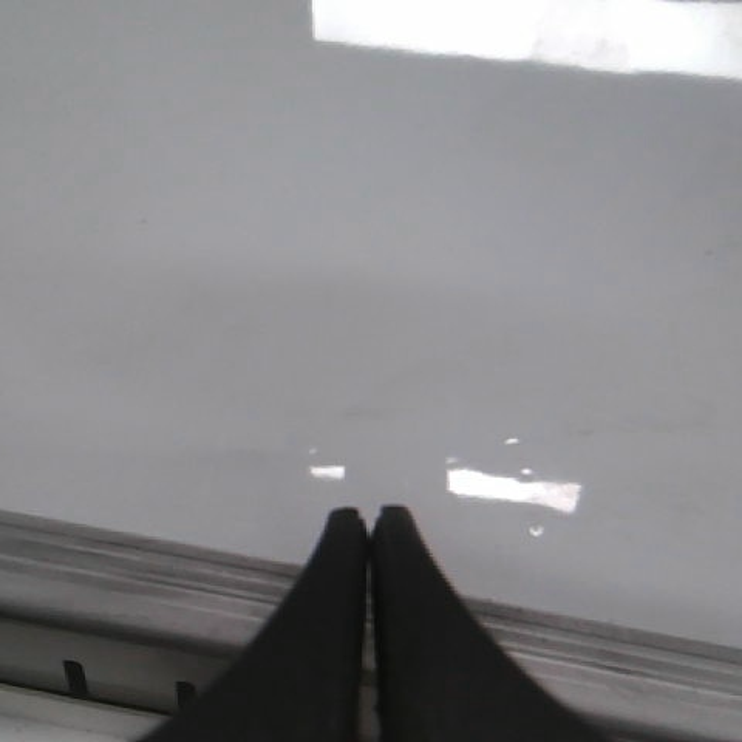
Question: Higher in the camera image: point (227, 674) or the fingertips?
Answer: the fingertips

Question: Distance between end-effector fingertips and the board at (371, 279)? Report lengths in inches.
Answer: 2.7

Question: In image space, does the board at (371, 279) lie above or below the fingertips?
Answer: above

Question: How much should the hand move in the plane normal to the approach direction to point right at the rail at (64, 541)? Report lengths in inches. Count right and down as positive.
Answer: -2.7, 1.0

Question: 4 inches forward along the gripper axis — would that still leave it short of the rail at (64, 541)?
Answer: no

